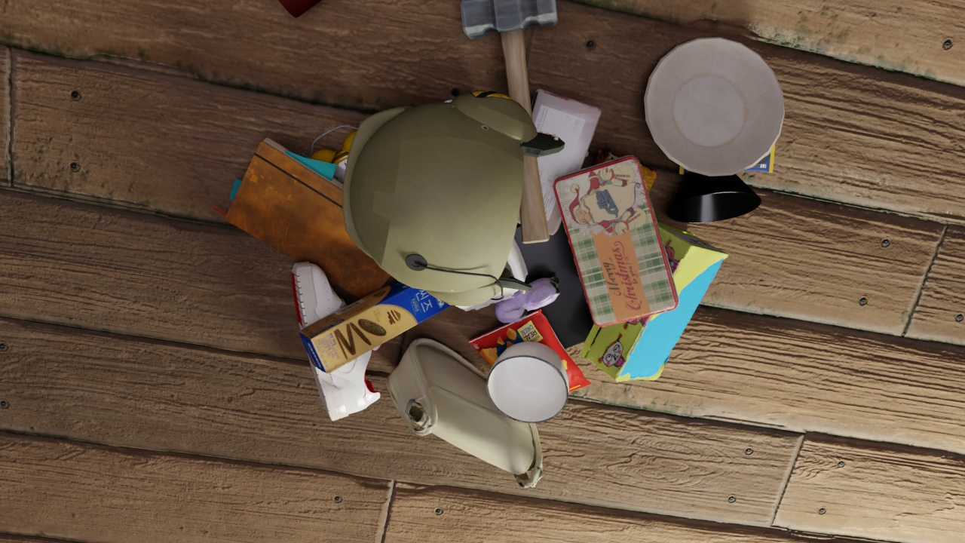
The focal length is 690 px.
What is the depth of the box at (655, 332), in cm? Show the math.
Edges: (691, 234), (611, 377)
Real span ≈ 23.3 cm
Span in pixels = √((691 - 611)² + (377 - 234)²) = 164 px
Distance = focal length · real span / span in pixels = 690 · 23.3 / 164 = 98.0 cm
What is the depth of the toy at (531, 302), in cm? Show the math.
Edges: (495, 316), (557, 284)
Real span ≈ 9.9 cm
Span in pixels = √((557 - 495)² + (316 - 284)²) = 70 px
Distance = focal length · real span / span in pixels = 690 · 9.9 / 70 = 97.6 cm
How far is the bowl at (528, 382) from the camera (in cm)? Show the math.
Edges: (486, 383), (568, 383)
Real span ≈ 11.7 cm
Span in pixels = 568 - 486 = 82 px
Distance = focal length · real span / span in pixels = 690 · 11.7 / 82 = 98.5 cm
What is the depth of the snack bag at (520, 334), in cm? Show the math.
Edges: (524, 317), (573, 391)
Real span ≈ 13.3 cm
Span in pixels = √((573 - 524)² + (391 - 317)²) = 89 px
Distance = focal length · real span / span in pixels = 690 · 13.3 / 89 = 103.1 cm
